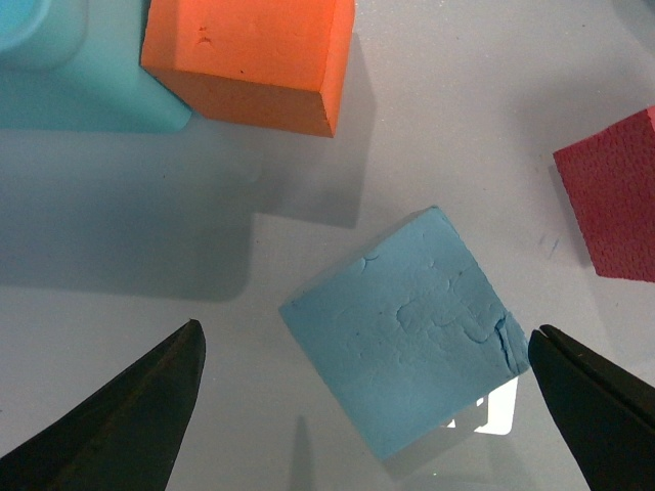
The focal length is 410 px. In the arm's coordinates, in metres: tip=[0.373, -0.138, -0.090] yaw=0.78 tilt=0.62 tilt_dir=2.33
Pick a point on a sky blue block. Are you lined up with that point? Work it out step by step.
Sky blue block: pixel (405, 329)
Spot straight below the gripper: (352, 326)
Offset right in the image ≈ 0.017 m
Offset up in the image ≈ -0.001 m
Image right, in the arm's axes = (cos(yaw), sin(yaw)) = (cos(0.78), sin(0.78)) = (0.711, 0.703)
Image up, in the arm's axes = (-sin(yaw), cos(yaw)) = (-0.703, 0.711)
Move = offset right × image right + offset up × image up = 0.017 × (0.711, 0.703) + (-0.001) × (-0.703, 0.711) = (0.013, 0.011) m
New position = tip + move = (0.373, -0.138) + (0.013, 0.011) = (0.386, -0.127) m
Distance to move = √(0.013² + 0.011²) = 0.017 m
Lined up (within 0.02 m)? 0.017 < 0.02, so yes
